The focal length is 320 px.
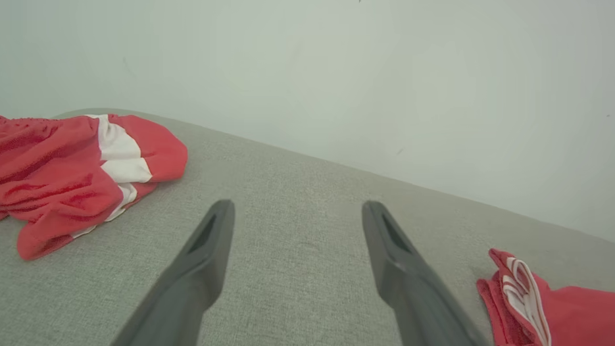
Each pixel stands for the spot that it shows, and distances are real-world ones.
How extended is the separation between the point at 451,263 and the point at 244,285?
21.4cm

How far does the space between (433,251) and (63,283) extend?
1.073 feet

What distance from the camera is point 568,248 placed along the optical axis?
45.6cm

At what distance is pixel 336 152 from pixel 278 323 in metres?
0.506

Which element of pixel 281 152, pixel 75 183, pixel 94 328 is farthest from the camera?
pixel 281 152

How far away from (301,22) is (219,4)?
0.150 m

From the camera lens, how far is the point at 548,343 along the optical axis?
0.815ft

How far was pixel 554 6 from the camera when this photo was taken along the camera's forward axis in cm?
58.4

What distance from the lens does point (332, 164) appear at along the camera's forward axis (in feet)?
1.586

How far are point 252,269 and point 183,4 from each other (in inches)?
20.57

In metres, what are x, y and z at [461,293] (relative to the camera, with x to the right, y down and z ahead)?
(0.139, 0.109, 0.298)

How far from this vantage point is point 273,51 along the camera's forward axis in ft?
1.983

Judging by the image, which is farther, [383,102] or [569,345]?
[383,102]

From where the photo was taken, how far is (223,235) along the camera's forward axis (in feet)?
0.296

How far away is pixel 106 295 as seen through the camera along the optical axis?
8.09 inches

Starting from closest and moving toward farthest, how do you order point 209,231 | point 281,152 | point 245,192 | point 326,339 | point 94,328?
point 209,231, point 94,328, point 326,339, point 245,192, point 281,152

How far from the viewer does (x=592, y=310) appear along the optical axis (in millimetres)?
292

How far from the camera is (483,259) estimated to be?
35.7cm

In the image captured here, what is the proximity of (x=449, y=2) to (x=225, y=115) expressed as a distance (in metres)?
0.460

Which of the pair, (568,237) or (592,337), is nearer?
(592,337)

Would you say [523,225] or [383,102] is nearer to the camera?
[523,225]

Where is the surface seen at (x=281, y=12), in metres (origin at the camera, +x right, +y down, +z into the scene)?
(-0.048, -0.287, 0.576)

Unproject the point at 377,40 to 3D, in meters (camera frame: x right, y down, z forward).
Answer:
(0.128, -0.243, 0.602)
